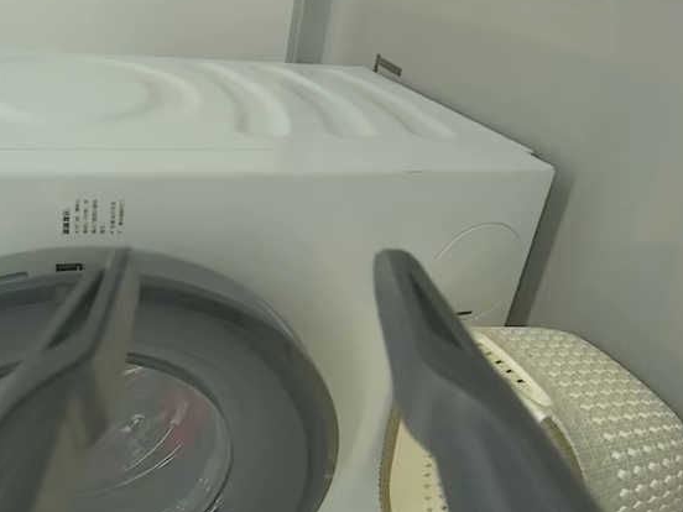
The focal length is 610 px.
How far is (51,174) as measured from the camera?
40.9 cm

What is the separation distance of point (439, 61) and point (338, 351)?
16.54 inches

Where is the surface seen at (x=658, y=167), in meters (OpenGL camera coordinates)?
(0.253, 0.073, -0.533)

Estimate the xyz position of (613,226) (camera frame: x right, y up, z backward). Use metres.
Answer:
(0.234, 0.027, -0.579)

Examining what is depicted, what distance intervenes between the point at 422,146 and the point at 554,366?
0.734 feet

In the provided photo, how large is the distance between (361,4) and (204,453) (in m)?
0.732

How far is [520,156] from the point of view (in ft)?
2.002

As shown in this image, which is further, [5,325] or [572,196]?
[572,196]

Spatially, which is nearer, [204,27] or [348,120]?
[348,120]

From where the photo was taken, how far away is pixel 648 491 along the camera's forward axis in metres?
0.485

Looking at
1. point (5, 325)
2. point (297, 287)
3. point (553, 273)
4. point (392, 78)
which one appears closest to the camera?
point (5, 325)

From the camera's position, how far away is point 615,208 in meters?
0.575

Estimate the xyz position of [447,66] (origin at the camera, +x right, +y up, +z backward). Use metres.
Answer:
(0.131, 0.240, -0.785)

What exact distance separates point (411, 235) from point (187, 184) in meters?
0.211

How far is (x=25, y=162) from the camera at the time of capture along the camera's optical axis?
415 millimetres

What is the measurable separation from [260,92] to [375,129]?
0.160 metres

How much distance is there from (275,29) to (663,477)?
0.827m

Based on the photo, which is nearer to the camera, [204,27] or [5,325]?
[5,325]

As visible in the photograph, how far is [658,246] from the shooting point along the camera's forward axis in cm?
54.0

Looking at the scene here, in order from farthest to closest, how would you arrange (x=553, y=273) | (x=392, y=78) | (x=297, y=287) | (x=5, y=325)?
(x=392, y=78) → (x=553, y=273) → (x=297, y=287) → (x=5, y=325)

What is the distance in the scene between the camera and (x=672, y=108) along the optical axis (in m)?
0.517

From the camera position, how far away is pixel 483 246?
1.976 feet

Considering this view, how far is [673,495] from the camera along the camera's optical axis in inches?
19.66
